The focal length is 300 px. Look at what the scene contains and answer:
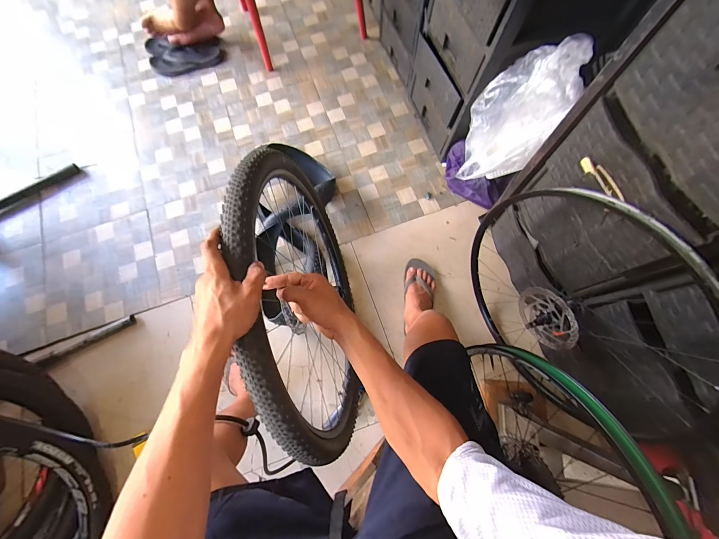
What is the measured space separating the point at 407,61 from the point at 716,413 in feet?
4.432

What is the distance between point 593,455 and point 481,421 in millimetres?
266

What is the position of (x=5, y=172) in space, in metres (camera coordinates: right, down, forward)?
(-1.464, -0.400, 1.252)

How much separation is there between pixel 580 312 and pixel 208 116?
1.522m

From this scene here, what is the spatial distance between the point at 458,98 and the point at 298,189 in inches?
23.75

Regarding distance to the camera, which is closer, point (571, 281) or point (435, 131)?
point (571, 281)

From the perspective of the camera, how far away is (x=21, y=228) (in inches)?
46.47

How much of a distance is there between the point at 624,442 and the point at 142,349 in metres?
1.274

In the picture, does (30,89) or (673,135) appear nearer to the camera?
(673,135)

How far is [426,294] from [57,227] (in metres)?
1.413

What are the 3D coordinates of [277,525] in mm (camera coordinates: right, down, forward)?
(-124, 389, 459)

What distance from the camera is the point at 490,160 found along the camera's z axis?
2.911 feet

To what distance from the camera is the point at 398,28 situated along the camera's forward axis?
1.207 meters

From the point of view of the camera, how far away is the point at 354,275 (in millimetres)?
1090

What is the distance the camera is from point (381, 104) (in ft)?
4.262

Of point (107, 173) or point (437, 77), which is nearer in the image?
point (437, 77)

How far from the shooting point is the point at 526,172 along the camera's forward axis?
820 mm

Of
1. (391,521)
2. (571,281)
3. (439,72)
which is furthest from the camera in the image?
(439,72)

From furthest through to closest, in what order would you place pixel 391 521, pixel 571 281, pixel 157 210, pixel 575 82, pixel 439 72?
pixel 157 210 > pixel 439 72 > pixel 571 281 > pixel 575 82 > pixel 391 521

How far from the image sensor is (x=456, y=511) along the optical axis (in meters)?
0.329

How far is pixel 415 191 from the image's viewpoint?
46.24 inches

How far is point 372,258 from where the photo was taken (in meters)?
1.102

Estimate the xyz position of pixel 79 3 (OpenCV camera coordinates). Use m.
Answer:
(-1.433, -1.363, 1.550)
